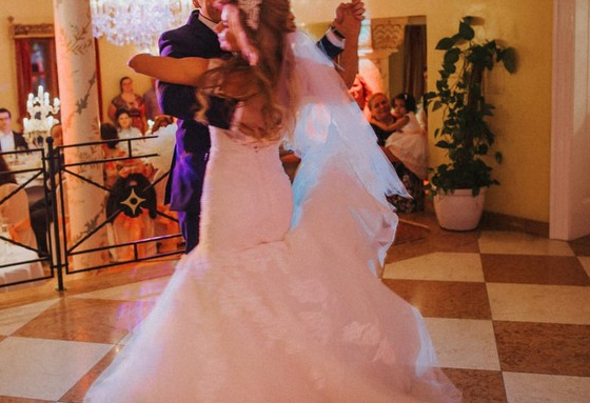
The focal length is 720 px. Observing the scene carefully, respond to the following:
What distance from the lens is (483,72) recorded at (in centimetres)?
644

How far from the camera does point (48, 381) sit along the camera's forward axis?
11.2 feet

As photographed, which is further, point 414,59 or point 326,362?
point 414,59

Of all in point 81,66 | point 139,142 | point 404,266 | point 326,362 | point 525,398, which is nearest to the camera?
point 326,362

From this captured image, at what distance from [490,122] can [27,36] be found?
835 centimetres

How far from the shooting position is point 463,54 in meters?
6.42

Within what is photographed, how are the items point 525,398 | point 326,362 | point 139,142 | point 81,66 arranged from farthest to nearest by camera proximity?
point 139,142 → point 81,66 → point 525,398 → point 326,362

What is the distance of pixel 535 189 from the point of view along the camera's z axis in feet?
20.3

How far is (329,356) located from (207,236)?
23.1 inches

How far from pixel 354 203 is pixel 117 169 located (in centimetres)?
498

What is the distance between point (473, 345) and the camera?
3825 mm

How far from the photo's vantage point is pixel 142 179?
5038 mm

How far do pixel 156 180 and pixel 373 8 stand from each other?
367cm

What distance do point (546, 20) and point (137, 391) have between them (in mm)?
4763

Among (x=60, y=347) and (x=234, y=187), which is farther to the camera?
(x=60, y=347)

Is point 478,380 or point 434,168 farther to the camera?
point 434,168

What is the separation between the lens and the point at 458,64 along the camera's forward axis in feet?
21.8

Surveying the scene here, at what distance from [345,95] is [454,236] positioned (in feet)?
12.5

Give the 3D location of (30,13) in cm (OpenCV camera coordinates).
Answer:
(-447, -318, 1175)

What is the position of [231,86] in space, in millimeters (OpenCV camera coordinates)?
(-210, -377, 2339)

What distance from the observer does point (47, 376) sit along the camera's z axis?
11.4 ft

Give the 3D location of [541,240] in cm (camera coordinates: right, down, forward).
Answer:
(198, 31, 603)

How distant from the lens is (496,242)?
5.98m
